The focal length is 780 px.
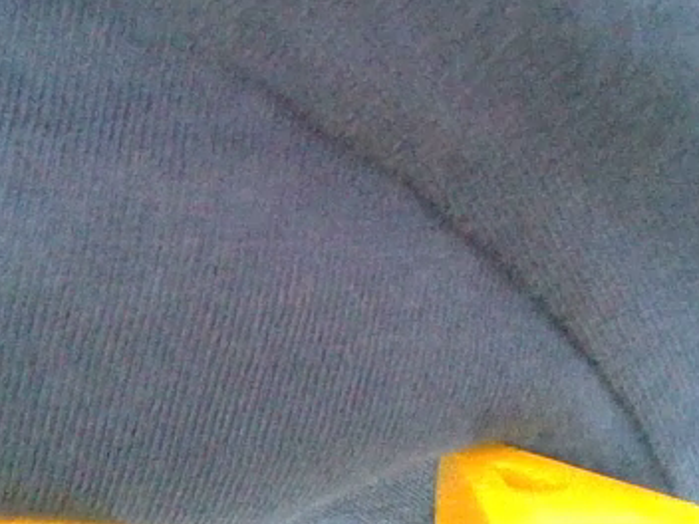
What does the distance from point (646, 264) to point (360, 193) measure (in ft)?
0.120

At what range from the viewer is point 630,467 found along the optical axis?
101 millimetres

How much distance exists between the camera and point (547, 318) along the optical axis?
9.9 centimetres

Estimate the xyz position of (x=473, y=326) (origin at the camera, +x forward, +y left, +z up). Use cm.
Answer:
(9.3, -1.4, -0.7)

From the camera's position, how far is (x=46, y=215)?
7.6 centimetres

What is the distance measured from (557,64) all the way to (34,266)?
6.0cm

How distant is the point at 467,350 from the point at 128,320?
39 millimetres

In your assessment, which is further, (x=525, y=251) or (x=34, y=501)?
(x=525, y=251)

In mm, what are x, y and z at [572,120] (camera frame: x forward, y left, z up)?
(90, -26, 16)

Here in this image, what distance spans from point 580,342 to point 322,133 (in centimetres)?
4.2

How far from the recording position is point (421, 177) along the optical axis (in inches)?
3.62

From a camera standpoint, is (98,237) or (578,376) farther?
(578,376)

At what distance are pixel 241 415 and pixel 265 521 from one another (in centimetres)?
1.3

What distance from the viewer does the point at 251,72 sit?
0.084 metres

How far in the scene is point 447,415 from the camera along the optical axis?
0.092 m

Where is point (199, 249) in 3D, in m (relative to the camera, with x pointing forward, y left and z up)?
(0.081, 0.016, 0.001)

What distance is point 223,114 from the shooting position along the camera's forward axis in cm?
8.3

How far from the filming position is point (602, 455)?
100mm

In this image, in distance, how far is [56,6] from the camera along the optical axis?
0.078m
